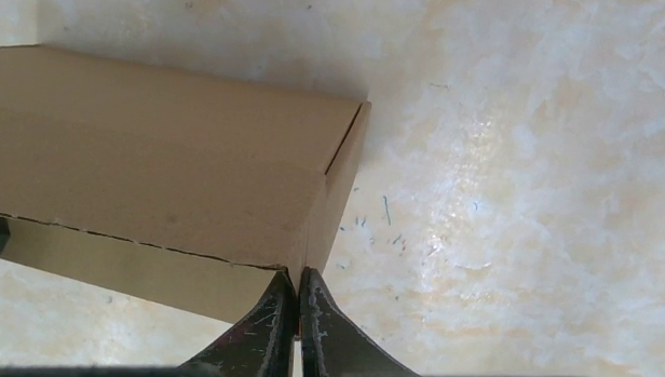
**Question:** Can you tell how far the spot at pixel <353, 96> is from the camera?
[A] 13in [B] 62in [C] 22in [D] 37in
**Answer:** [A] 13in

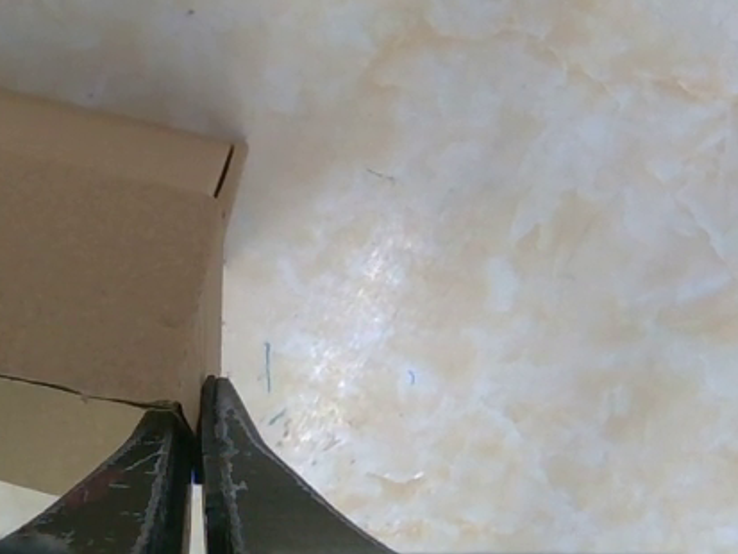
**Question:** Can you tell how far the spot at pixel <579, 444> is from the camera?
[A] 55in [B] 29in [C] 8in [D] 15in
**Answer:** [D] 15in

